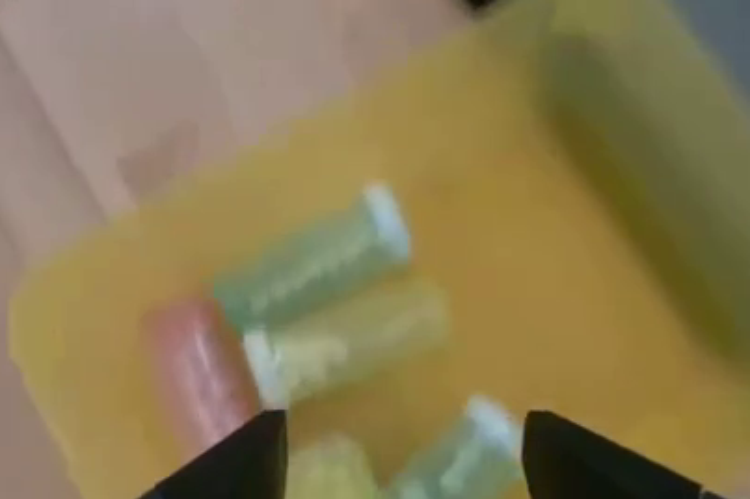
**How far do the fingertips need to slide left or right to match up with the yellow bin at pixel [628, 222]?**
Right by 8.6 centimetres

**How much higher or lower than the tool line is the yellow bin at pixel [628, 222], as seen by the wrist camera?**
Up by 2.0 centimetres

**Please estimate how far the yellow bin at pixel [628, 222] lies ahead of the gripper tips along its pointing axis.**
Approx. 11.3 centimetres

